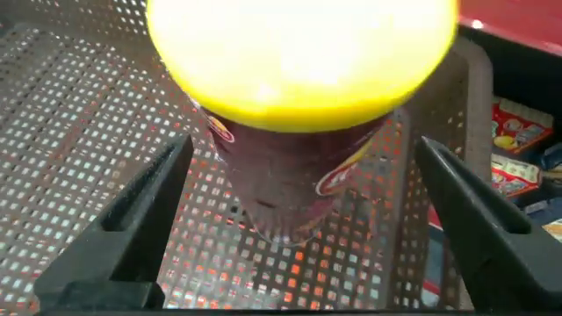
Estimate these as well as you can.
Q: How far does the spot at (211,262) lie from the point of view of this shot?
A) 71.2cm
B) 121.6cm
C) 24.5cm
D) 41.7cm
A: C
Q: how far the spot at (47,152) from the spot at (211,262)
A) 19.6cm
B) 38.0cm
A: A
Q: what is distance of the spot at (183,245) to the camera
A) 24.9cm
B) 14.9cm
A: A
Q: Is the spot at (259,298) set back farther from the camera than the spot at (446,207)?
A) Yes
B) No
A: A
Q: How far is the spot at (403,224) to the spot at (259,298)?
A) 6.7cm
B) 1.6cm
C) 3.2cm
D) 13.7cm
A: D
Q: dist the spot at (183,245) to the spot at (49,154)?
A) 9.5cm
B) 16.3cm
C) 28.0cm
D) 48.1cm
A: B
